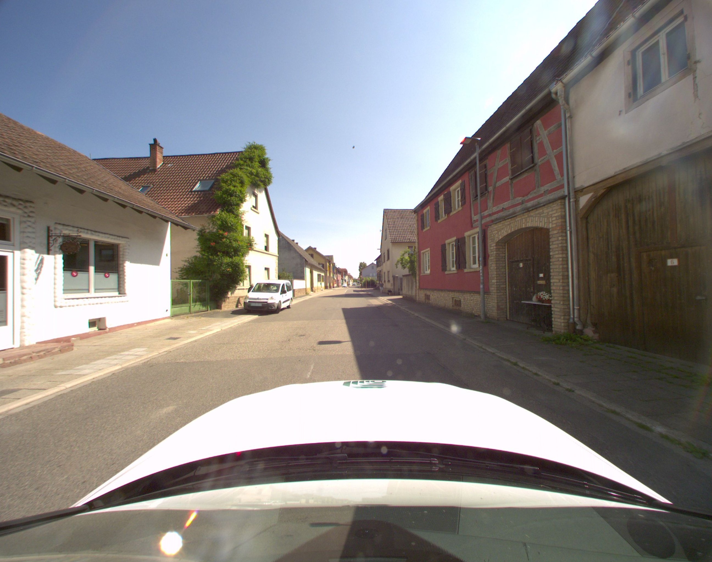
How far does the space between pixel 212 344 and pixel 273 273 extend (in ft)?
52.7

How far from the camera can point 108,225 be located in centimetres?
841

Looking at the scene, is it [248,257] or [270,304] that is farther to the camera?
[248,257]

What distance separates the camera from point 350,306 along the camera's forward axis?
16.6 m

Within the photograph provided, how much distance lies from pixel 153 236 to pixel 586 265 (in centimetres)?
1412

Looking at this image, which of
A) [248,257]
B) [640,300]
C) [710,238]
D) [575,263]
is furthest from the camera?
[248,257]

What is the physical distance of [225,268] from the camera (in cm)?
1395

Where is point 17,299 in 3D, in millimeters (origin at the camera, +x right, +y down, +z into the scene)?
(-7706, 441, 5980)

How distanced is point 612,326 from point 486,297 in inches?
163

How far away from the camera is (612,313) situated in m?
5.65

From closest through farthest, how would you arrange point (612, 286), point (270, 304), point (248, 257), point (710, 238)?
point (710, 238), point (612, 286), point (270, 304), point (248, 257)

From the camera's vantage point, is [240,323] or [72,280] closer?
[72,280]

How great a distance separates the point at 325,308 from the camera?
1595 centimetres

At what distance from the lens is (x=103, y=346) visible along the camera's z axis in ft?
22.2

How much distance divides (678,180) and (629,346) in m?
3.11

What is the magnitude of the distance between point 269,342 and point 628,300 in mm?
7975

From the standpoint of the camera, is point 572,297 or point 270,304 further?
point 270,304

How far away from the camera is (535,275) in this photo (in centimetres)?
784

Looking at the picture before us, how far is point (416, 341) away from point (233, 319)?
8.28m

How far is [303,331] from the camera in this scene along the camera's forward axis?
834cm

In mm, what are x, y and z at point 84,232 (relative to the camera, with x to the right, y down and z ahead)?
(-7834, -1302, 7549)

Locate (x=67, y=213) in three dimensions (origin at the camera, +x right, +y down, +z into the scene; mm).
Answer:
(-7857, -1755, 7129)

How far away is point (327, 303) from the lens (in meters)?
19.8
